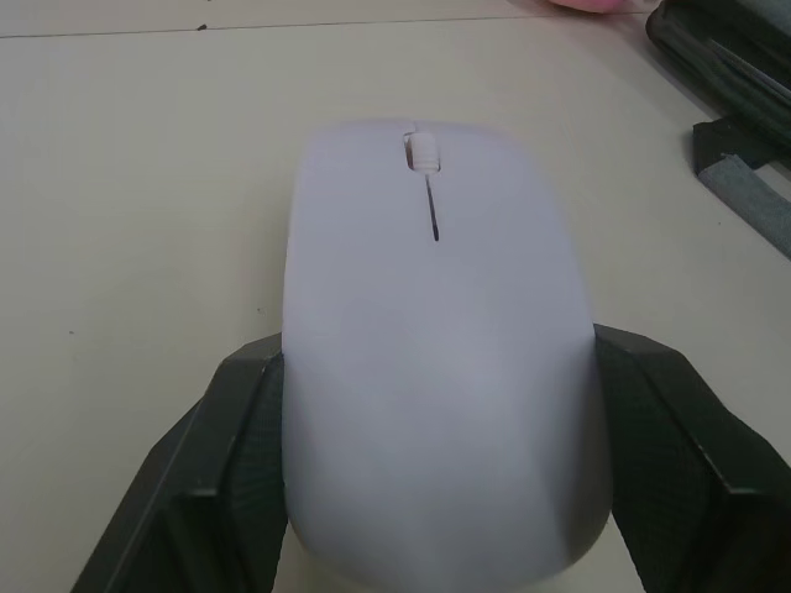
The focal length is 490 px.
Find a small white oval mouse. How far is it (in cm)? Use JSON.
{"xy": [446, 454], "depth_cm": 7.5}
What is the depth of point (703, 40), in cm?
26.8
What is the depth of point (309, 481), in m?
0.08
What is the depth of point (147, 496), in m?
0.06
